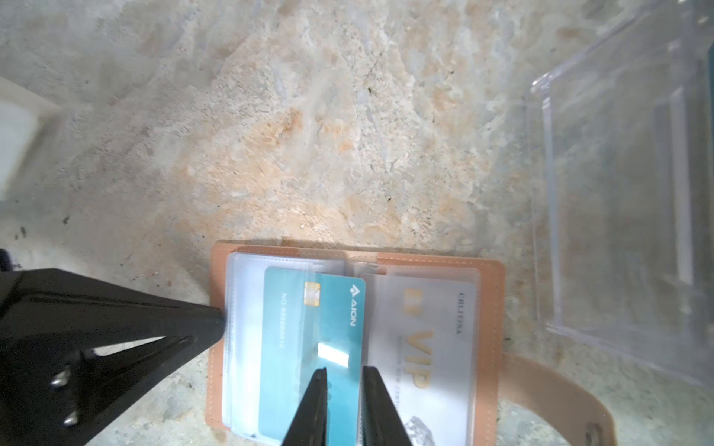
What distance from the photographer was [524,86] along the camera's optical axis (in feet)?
0.385

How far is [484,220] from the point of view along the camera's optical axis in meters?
0.123

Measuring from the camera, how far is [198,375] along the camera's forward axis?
163 mm

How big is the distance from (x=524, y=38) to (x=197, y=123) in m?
0.185

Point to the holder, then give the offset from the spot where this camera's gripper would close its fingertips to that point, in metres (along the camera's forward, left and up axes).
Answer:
(216,347), offset (0.063, 0.083, -0.015)

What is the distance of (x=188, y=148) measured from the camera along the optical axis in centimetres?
16.2

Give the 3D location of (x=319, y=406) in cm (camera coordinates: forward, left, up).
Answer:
(7.4, 0.8, -4.7)

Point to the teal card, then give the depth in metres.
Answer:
(293, 347), 0.144 metres

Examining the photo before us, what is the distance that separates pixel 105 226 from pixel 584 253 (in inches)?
11.36

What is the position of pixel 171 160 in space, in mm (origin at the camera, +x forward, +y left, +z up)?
(165, 115, 47)

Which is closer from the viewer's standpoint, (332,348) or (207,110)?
(332,348)

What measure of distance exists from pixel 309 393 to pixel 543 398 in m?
0.114

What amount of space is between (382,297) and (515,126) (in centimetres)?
10.1

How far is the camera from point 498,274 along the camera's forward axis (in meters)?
0.122

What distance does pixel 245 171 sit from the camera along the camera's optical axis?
0.153 metres

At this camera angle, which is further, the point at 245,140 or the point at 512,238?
the point at 245,140

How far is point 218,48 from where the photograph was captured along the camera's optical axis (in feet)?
0.510

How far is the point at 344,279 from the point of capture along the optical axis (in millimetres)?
134
